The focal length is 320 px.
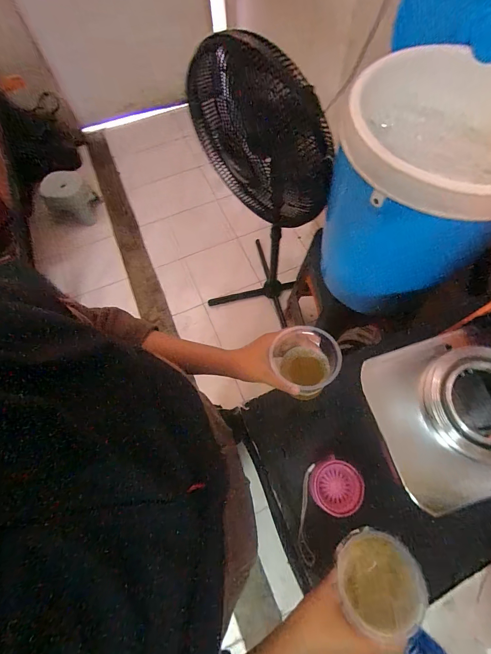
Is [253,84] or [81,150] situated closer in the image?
[253,84]

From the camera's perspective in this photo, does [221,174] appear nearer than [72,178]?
Yes

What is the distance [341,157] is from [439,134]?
0.19m

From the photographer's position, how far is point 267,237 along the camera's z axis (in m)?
1.73

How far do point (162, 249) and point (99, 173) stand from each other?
26.56 inches

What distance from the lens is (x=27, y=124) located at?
6.035ft

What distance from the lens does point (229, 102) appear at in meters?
0.72

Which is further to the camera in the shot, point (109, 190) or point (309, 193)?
point (109, 190)

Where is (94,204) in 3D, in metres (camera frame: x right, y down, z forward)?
(-0.906, -0.738, 1.925)

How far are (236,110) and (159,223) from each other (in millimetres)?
1250

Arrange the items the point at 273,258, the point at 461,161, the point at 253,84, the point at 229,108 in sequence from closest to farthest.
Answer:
the point at 461,161
the point at 253,84
the point at 229,108
the point at 273,258

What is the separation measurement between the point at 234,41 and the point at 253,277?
1167 millimetres

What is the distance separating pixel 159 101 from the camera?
7.065ft

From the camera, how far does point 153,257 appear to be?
1824mm

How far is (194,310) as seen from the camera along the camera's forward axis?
5.303ft

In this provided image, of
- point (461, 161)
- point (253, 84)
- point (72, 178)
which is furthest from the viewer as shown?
point (72, 178)

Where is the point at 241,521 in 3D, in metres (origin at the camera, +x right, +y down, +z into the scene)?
(-0.004, 0.186, 0.312)

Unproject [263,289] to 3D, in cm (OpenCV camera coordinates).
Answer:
(9.1, -18.6, 155.4)

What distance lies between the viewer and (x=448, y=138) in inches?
22.72

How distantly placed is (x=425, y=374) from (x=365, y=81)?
498 mm

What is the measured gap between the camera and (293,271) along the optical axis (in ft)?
5.32

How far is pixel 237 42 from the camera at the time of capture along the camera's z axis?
0.58 meters

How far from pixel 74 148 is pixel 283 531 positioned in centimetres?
232.7
